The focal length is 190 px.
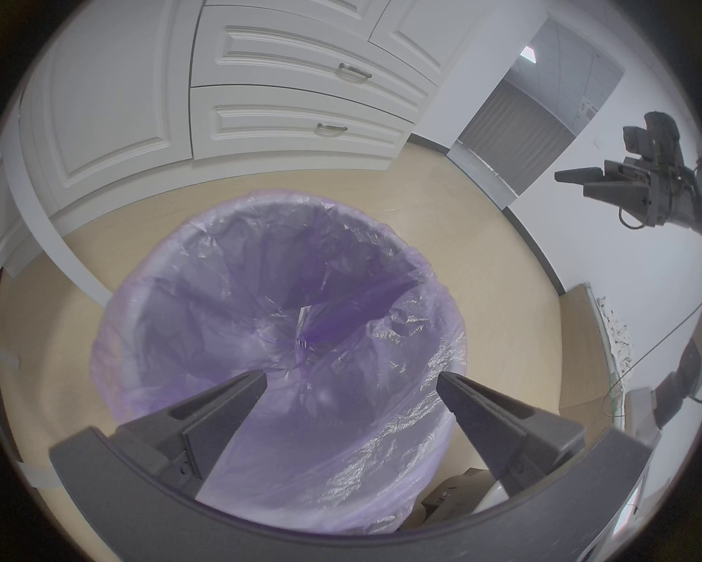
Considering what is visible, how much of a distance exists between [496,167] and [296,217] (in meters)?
6.486

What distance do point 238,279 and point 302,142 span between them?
0.530m

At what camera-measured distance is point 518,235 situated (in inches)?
58.57

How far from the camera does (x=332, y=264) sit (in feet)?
0.685

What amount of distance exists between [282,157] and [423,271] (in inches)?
22.97

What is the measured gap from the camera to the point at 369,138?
0.604 m

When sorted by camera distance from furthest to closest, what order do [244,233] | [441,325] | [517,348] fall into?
[517,348], [244,233], [441,325]

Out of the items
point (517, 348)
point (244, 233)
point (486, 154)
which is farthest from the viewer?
point (486, 154)

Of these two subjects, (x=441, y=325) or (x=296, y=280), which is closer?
(x=441, y=325)

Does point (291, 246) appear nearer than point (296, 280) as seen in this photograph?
Yes

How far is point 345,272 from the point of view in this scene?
20.5 centimetres

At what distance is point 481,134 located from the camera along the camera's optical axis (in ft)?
12.554

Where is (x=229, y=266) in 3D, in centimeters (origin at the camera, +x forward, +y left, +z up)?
(15.6, 11.1, 1.4)

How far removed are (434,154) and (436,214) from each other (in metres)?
1.391

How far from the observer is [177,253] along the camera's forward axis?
0.102m

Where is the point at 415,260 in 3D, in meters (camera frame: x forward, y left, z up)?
(0.165, -0.059, 0.018)

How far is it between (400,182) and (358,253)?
830 mm

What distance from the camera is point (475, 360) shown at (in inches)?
18.12

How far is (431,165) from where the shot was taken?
1304 millimetres

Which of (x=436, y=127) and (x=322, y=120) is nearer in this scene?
(x=322, y=120)

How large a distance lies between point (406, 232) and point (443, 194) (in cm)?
64.2

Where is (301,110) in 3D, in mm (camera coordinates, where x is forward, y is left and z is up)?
(395, 131, 462)

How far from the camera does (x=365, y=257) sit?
18.8 centimetres
